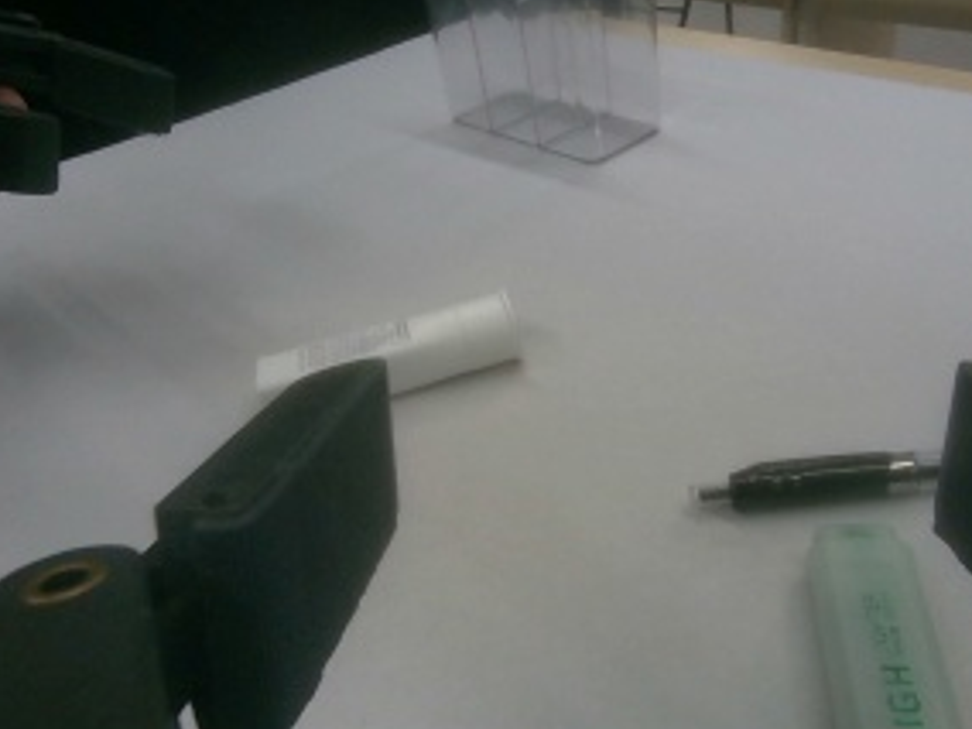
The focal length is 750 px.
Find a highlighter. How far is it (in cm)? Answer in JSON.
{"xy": [881, 658], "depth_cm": 15.9}
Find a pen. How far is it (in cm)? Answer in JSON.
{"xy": [829, 480], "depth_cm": 21.0}
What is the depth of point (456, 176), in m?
0.40
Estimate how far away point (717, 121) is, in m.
0.43
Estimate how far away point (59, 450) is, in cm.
25.7
